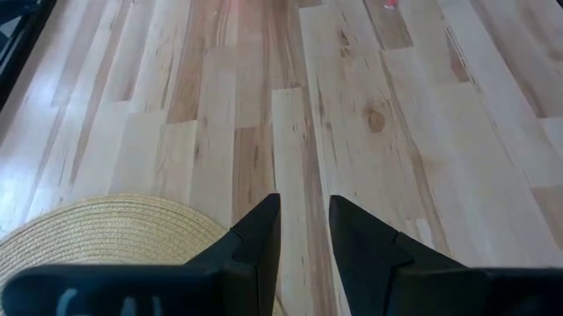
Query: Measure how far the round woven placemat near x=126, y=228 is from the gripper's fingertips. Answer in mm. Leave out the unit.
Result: 239
